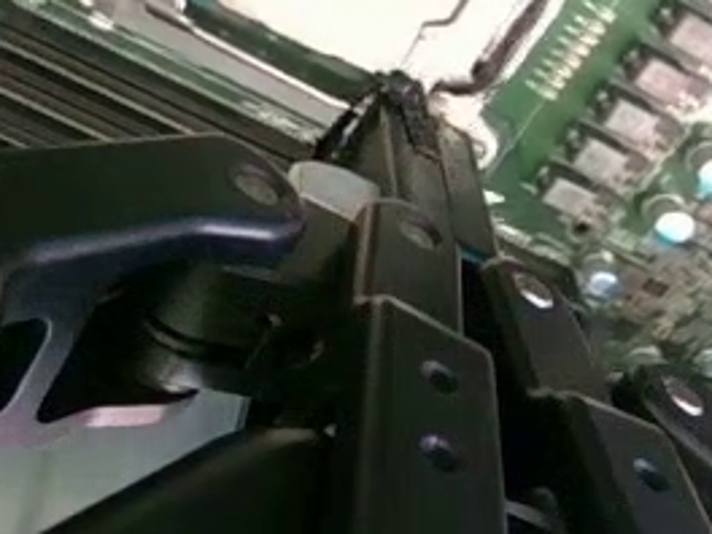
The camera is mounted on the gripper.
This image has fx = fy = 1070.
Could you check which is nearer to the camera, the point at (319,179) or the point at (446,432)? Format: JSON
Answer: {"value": "point at (446,432)"}
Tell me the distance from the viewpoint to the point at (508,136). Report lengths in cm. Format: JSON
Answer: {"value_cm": 23}
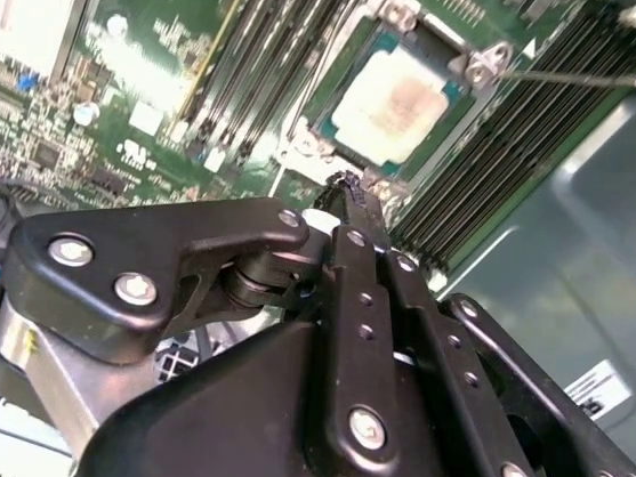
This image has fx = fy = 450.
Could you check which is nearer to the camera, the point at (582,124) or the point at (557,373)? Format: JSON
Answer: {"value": "point at (557,373)"}
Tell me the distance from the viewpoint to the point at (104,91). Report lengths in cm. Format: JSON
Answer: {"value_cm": 21}
